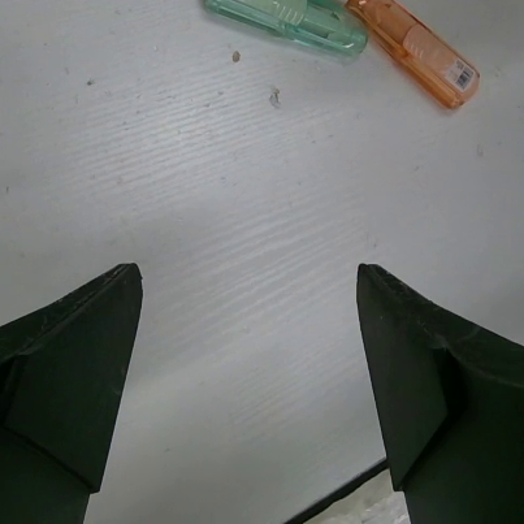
Query: For the next grasp on the orange case @ (415, 46), shift left or shift right?
Result: right
Query: For the next grasp on the green case @ (285, 9), shift left or shift right?
Result: right
Query: How far past the fingertips, in the pointing direction, is the green case @ (285, 9) in cm? Leave out the unit.
Result: 15.3
Query: The orange case @ (415, 46) — how far ahead of the fingertips along the approach axis in cm? Leave out the unit.
Result: 15.5
